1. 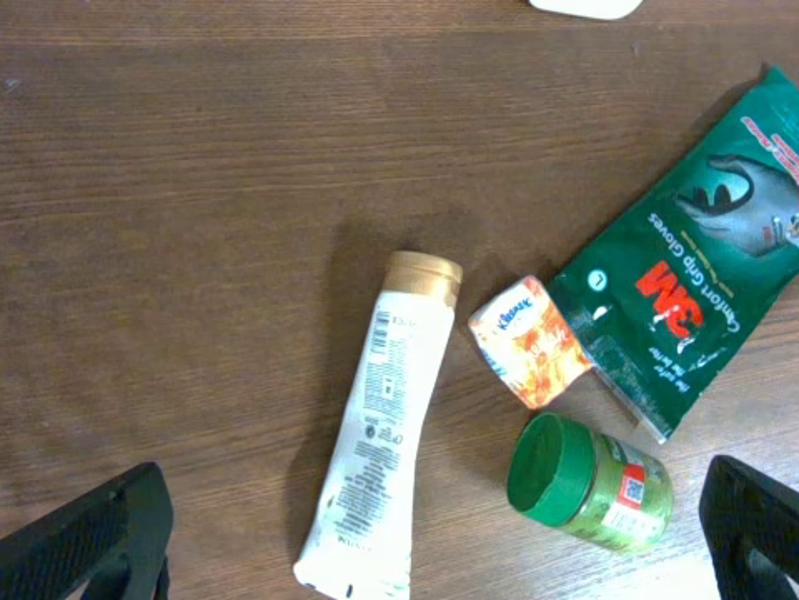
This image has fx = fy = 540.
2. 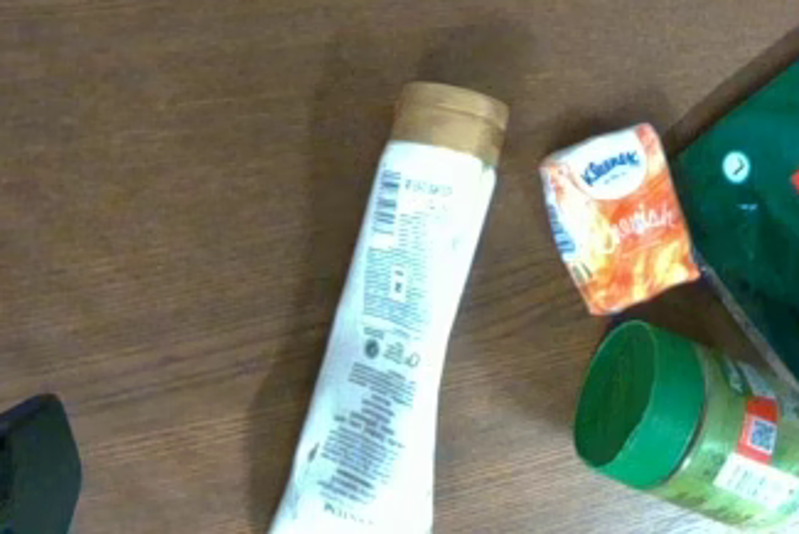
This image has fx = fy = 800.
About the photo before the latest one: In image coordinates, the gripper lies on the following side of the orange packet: left.
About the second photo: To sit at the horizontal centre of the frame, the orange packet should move left.
